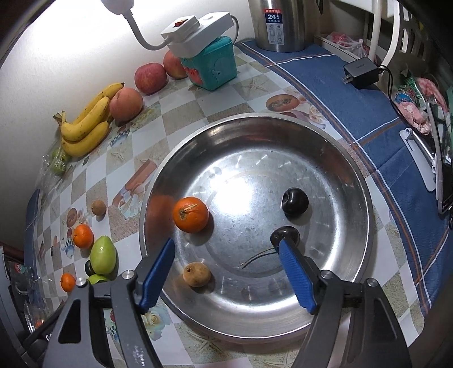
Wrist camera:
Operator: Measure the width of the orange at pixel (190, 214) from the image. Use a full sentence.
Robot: The true width of the orange at pixel (190, 214) is 3.7 cm.
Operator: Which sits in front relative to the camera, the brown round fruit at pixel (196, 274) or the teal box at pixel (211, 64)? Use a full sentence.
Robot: Comparing the brown round fruit at pixel (196, 274) with the teal box at pixel (211, 64), the nearer to the camera is the brown round fruit.
